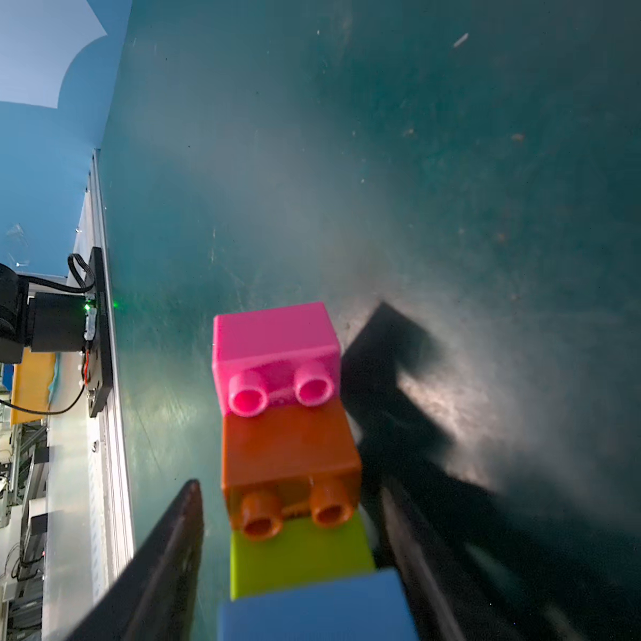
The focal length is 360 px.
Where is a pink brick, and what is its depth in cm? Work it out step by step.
Position in the image: (277, 348)
Opposite edges: (212, 368), (339, 352)
Apparent size = sqrt((339 - 212)**2 + (368 - 352)**2) = 128 px
Physical size ~ 2.9 cm
Distance = focal length * physical size / apparent size = 360 * 2.9 / 128 = 8.2 cm
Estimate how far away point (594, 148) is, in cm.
6.6
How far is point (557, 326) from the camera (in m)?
0.07
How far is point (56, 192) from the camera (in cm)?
57.9
